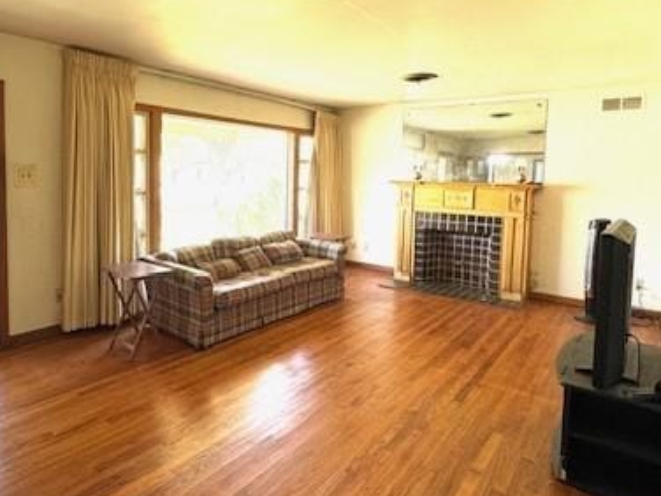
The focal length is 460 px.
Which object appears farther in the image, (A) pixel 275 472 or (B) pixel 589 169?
(B) pixel 589 169

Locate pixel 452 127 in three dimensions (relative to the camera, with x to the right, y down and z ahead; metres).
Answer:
(1.51, -1.58, 6.07)

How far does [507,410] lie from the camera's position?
3.01 m

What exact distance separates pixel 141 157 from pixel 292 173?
251 centimetres

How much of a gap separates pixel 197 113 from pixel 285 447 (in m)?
3.50

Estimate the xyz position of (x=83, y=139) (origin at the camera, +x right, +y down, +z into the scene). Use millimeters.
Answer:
(-2069, -905, 3534)

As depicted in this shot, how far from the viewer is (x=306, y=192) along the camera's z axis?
21.5 feet

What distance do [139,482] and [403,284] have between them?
4.52m

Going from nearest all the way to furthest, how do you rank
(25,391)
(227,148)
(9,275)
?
(25,391), (9,275), (227,148)

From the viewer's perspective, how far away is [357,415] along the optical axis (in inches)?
111

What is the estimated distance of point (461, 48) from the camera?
3.66 meters

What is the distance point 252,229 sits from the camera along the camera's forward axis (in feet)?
19.1

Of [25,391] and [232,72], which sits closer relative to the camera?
[25,391]

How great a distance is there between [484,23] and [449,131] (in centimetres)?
307

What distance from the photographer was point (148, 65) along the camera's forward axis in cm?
401

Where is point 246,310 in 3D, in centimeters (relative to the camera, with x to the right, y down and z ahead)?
(-76, 53, 404)

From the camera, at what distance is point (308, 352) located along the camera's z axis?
373 centimetres

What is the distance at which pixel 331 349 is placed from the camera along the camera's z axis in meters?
3.83

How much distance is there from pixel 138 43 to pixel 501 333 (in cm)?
396

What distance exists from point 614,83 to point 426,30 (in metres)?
2.94

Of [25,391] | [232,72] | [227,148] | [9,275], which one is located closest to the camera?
[25,391]

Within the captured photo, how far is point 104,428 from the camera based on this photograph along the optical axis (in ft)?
8.09

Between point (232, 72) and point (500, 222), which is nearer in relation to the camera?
point (232, 72)
